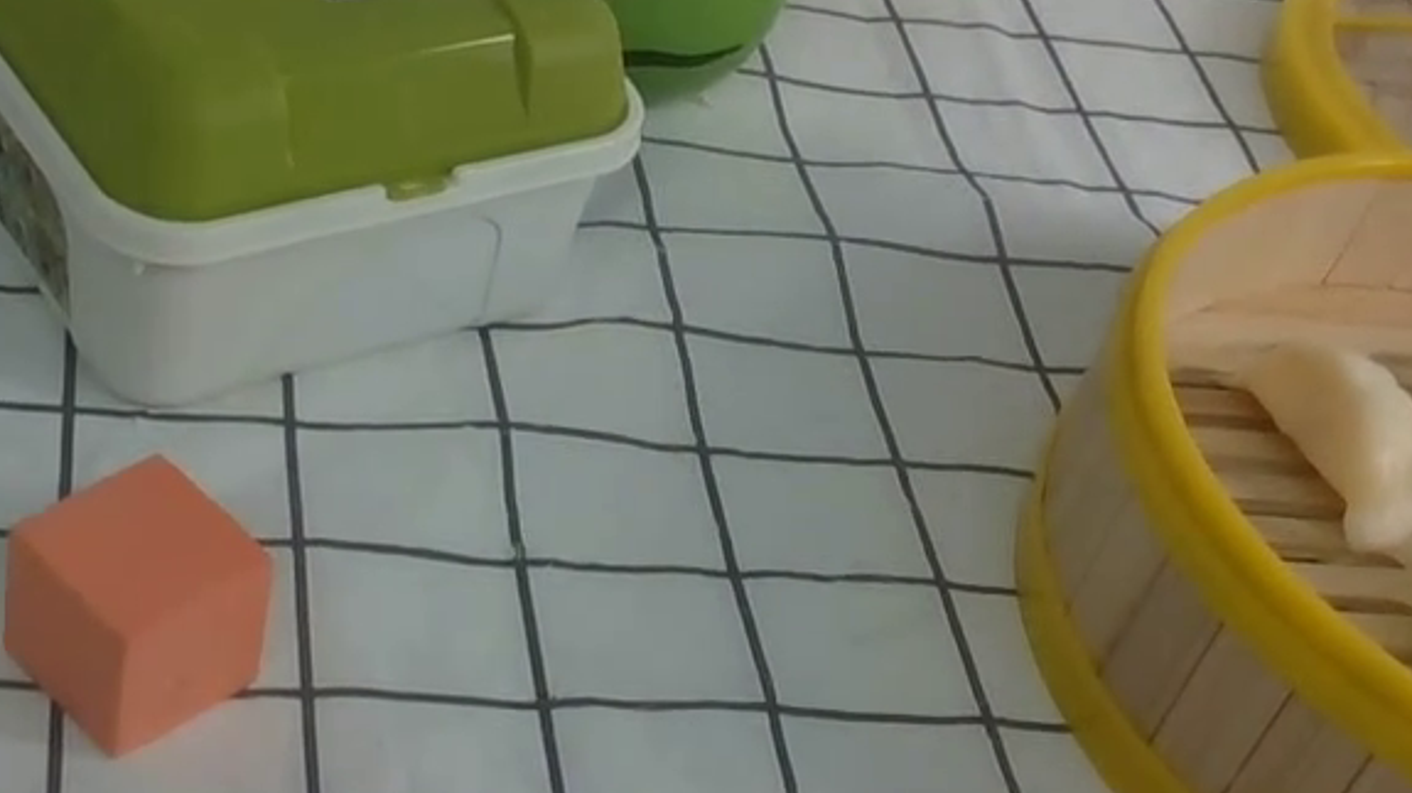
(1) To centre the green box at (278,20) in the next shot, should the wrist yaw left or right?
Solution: Left
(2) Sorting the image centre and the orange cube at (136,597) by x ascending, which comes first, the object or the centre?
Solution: The object
